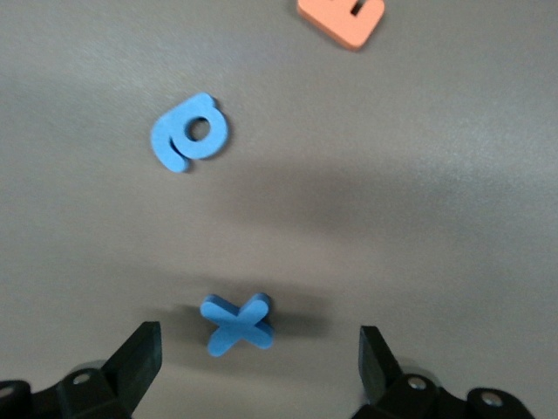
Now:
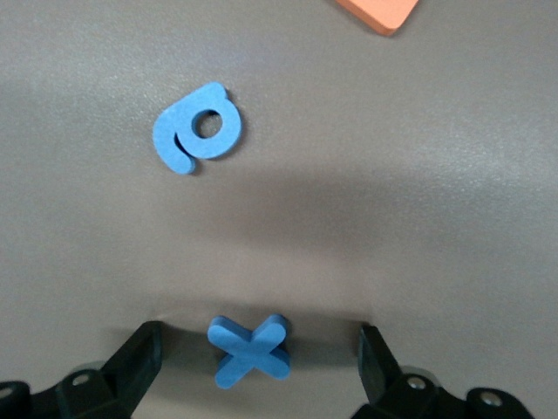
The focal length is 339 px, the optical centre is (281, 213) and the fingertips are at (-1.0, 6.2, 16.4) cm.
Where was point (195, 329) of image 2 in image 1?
[190, 304]
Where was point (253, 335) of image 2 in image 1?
[240, 310]
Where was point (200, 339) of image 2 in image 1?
[194, 312]
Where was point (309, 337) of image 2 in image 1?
[291, 312]
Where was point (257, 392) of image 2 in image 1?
[244, 359]
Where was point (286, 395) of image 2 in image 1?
[270, 362]
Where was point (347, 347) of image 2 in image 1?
[323, 321]
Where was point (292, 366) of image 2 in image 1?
[274, 337]
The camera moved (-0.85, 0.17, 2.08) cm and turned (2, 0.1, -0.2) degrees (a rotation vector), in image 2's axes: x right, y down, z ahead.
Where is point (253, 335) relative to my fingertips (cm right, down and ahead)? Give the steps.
Match in image 1: (240, 310)
Lens distortion: small, but the shift is too small to rely on once the turn is undone
Depth ≈ 14.1 cm
Right of the camera = (x − centre x) × depth / focal length = (253 − 281) × 14.1 / 339 = -1.2 cm
Down from the camera = (y − centre y) × depth / focal length = (335 − 213) × 14.1 / 339 = 5.1 cm
Offset = (right, down, depth) − fingertips = (-1.2, 5.1, 14.1) − (-1.0, 6.2, 16.4) = (-0.2, -1.1, -2.3) cm
Between the fingers? maybe
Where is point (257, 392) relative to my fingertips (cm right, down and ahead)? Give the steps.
Match in image 1: (244, 359)
Lens distortion: small
Without the rotation = (244, 359) rotated by (-2, -0.1, 0.2) degrees = (242, 373)
Parallax in y = 373 − 392 = -19 px
Pixels from centre = 373 − 213 = 160 px
Depth = (focal length × move down − pixels from centre × move ahead) / parallax = (339 × 0.17 − 160 × 2.08) / (-19) = (57.63 − 332.8) / (-19) = -275.17 / (-19) = 14.5 cm
Right of the camera = (x − centre x) × depth / focal length = (257 − 281) × 14.5 / 339 = -1.0 cm
Down from the camera = (y − centre y) × depth / focal length = (392 − 213) × 14.5 / 339 = 7.7 cm
Offset = (right, down, depth) − fingertips = (-1.0, 7.7, 14.5) − (-1.0, 6.2, 16.4) = (0.0, 1.5, -1.9) cm
Between the fingers? maybe
